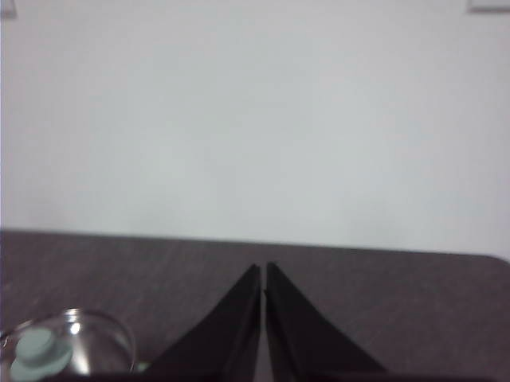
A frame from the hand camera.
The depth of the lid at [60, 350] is 323 millimeters.
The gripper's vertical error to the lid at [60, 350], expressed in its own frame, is 179 millimeters down.
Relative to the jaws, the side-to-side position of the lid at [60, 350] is 181 millimeters to the left.
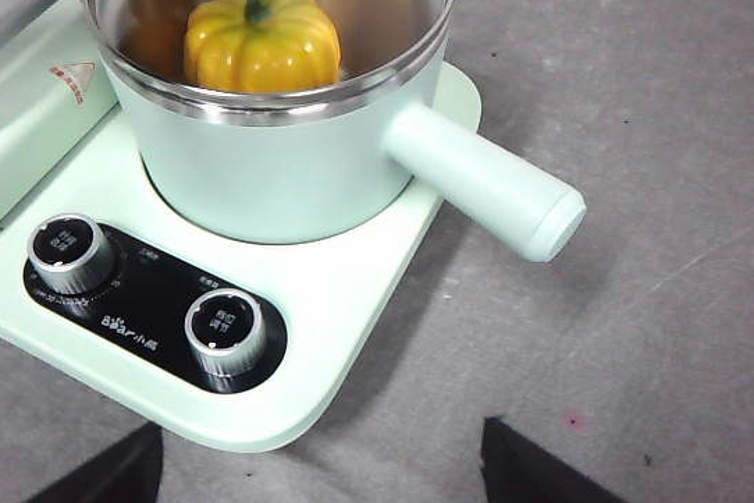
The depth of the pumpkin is 309 millimeters.
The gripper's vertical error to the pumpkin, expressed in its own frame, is 79 millimeters up.
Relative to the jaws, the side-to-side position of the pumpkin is 29 millimeters to the left.
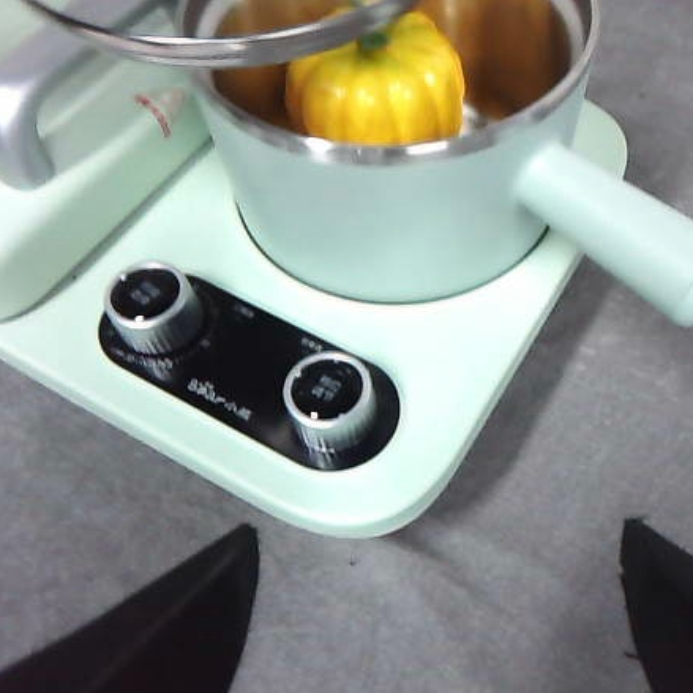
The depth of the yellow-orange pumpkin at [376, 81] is 302 millimeters.
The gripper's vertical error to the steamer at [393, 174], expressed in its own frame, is 48 millimeters up.
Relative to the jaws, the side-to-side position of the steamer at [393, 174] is 15 millimeters to the left.
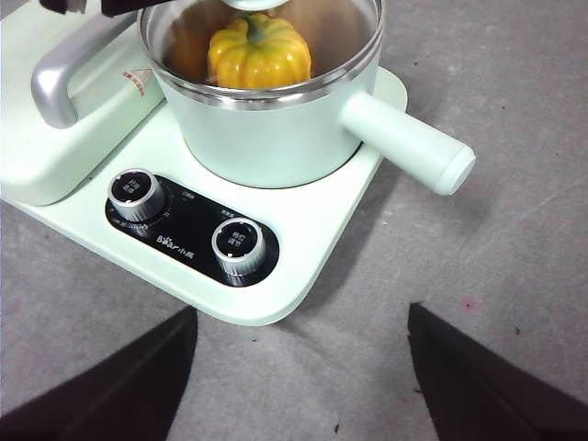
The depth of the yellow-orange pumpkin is 308 millimeters.
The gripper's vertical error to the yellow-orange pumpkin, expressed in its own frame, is 77 millimeters up.
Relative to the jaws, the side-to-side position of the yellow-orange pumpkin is 31 millimeters to the left.
